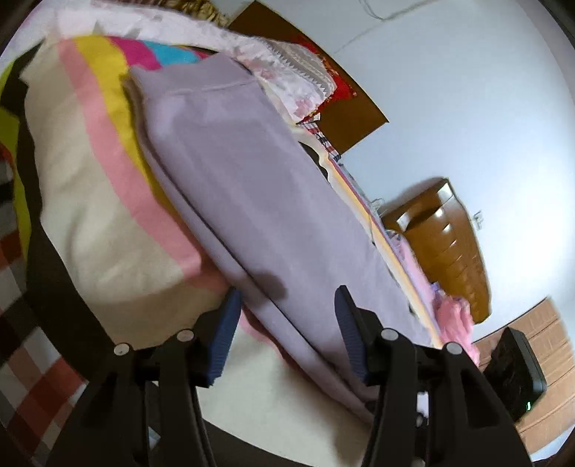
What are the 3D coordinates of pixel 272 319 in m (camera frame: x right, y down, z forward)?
(-0.010, 0.055, 0.138)

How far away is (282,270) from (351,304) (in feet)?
0.190

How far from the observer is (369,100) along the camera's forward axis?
1347mm

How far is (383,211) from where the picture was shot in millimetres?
1740

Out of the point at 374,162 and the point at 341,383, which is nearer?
the point at 341,383

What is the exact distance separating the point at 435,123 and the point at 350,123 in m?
0.674

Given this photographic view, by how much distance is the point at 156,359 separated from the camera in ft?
0.215

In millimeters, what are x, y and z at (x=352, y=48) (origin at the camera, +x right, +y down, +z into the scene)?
(468, -1347, 1205)

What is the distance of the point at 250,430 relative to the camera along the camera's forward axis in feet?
0.311

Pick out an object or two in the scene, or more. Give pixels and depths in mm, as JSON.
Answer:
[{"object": "dresser", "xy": [444, 244], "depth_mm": 1538}]

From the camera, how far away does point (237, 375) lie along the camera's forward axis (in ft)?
0.369

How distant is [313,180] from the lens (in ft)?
0.761

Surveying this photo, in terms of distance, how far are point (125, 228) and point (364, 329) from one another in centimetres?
13.9

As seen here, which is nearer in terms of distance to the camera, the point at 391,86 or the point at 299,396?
the point at 299,396

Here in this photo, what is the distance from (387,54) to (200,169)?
178.9 centimetres

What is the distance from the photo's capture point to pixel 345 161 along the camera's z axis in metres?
1.650

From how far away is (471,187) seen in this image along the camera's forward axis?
1.390 m
